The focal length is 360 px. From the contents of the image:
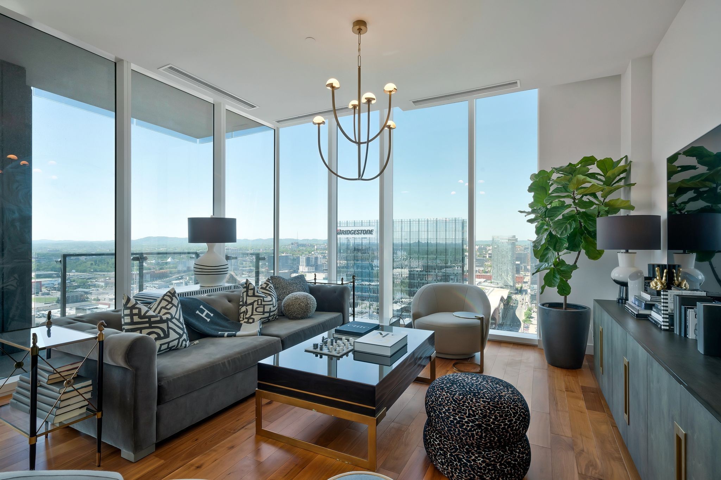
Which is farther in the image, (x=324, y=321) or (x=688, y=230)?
(x=324, y=321)

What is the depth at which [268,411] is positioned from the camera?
2592 millimetres

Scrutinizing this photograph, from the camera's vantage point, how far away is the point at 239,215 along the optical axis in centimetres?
485

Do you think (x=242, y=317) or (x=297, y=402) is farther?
(x=242, y=317)

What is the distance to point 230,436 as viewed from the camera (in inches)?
88.0

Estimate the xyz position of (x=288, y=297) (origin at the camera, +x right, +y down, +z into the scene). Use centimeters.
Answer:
(-74, 59, 375)

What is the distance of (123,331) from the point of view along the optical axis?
7.72 ft

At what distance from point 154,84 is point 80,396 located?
10.4ft

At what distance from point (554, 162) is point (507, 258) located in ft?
3.95

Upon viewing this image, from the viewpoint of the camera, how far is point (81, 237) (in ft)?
10.4

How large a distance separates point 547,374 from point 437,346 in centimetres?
100

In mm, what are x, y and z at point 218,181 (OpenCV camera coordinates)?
(-1763, -721, 4500)

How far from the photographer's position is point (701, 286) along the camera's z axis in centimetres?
215

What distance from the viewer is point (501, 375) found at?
128 inches

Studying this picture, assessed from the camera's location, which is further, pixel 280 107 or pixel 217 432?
pixel 280 107

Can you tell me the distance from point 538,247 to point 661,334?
5.32 feet

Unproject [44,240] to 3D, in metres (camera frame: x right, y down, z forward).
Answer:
(-2.56, 0.00, 2.94)

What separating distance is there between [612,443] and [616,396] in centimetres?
27

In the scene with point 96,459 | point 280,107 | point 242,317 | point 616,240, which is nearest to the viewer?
point 96,459

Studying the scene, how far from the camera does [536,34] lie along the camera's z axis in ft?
9.52

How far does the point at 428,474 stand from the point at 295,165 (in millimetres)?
4642

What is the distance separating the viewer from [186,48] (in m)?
3.15

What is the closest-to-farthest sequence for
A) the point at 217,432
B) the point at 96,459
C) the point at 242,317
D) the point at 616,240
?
the point at 96,459 → the point at 217,432 → the point at 616,240 → the point at 242,317
